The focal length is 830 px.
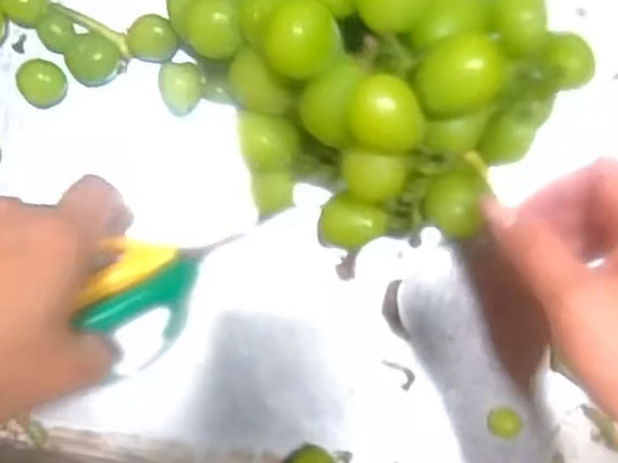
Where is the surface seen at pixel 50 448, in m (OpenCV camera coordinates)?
(-0.123, 0.105, 0.402)

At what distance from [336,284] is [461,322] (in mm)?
66

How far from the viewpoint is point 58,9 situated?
400mm

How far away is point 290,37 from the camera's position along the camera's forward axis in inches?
12.42

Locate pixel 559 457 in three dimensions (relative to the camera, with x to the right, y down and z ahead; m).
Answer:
(0.130, 0.117, 0.418)

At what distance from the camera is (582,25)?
1.396 feet

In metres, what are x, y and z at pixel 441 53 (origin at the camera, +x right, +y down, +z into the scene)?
(0.048, -0.064, 0.303)

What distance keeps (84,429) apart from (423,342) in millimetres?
169

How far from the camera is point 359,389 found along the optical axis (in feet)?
1.337

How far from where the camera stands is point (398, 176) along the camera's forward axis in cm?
32.5

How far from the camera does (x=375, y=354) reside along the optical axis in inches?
16.01

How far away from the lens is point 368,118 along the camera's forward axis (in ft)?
0.986

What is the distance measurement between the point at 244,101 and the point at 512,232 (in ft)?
0.407

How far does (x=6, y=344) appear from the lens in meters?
0.281

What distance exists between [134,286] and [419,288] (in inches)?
5.35

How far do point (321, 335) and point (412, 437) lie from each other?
69 mm

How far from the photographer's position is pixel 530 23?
0.331 m
